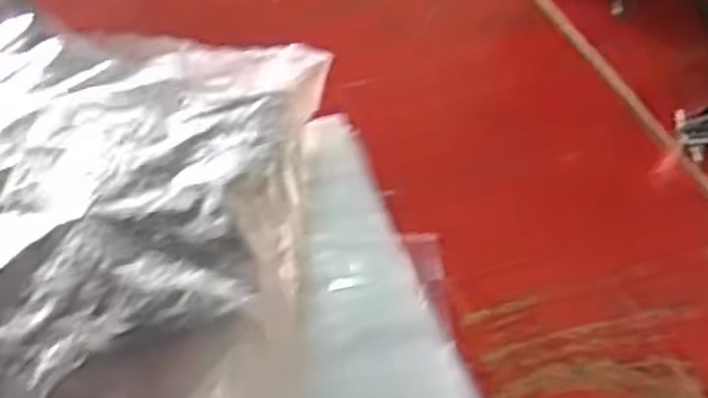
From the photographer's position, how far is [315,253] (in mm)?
619

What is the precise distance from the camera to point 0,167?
56.8cm

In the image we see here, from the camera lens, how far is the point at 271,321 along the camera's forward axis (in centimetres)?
52.2

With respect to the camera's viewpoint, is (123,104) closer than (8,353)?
No

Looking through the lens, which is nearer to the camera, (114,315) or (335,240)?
(114,315)

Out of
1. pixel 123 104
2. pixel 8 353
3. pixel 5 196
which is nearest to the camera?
pixel 8 353

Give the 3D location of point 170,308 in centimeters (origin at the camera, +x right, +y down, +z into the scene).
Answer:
(-10.1, 6.0, 49.8)

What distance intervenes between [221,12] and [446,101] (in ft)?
0.69

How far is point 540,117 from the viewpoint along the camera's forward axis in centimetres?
72.0

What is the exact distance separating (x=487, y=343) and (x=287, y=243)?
0.467 ft

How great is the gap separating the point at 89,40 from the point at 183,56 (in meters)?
0.08

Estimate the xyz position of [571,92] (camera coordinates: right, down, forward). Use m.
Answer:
(0.166, -0.084, 0.739)

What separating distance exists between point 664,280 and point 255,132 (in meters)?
0.30

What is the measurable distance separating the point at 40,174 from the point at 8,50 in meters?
0.17

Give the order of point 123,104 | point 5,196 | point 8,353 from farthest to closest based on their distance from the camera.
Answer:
point 123,104 → point 5,196 → point 8,353

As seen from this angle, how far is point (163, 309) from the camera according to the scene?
50.0 centimetres

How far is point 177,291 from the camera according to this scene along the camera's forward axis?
50.7 cm

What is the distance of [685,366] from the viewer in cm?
61.0

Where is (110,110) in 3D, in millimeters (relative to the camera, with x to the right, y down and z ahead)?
(-169, -61, 613)

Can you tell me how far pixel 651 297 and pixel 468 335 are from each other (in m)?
0.14

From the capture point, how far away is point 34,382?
47.5cm

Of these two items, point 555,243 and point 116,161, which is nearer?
point 116,161

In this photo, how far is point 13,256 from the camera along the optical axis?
0.52 metres
